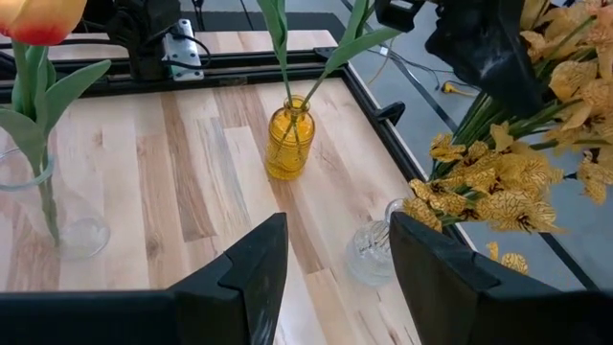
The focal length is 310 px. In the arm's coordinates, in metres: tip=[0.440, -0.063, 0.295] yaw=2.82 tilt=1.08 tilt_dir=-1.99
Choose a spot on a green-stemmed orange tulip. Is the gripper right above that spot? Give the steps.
Green-stemmed orange tulip: at (38, 18)
Spot straight below the gripper: below the picture
Gap right in the picture ≈ -0.145 m
Gap up in the picture ≈ 0.093 m
Picture right, in the arm's axes = (cos(yaw), sin(yaw)) = (cos(2.82), sin(2.82)) = (-0.949, 0.316)
Picture up, in the arm's axes = (-sin(yaw), cos(yaw)) = (-0.316, -0.949)
Move = gap right * picture right + gap up * picture up = -0.145 * (-0.949, 0.316) + 0.093 * (-0.316, -0.949) = (0.108, -0.134) m
Target = tip + move = (0.440, -0.063) + (0.108, -0.134) = (0.548, -0.197) m
Distance to move = sqrt(0.108^2 + (-0.134)^2) = 0.172 m
Lined up (within 0.02 m)? 0.172 >= 0.02, so no
